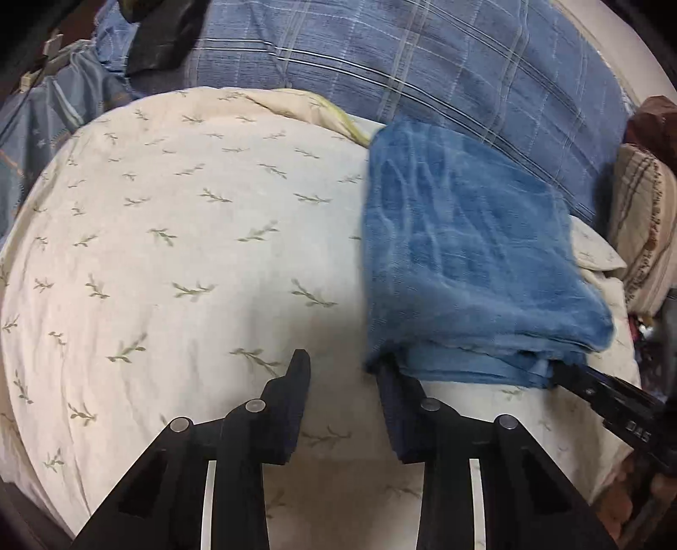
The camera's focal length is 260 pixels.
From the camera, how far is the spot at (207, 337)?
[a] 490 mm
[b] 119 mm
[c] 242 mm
[b] 119 mm
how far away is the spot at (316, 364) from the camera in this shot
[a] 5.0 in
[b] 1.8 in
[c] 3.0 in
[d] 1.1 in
[a] 5.0 in
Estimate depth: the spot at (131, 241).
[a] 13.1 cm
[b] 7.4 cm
[a] 13.1 cm
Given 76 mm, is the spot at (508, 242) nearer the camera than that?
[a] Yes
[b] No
[b] No
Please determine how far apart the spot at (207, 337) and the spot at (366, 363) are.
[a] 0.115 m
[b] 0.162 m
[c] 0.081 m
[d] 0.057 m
[c] 0.081 m
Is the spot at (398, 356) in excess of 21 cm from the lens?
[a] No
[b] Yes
[a] No
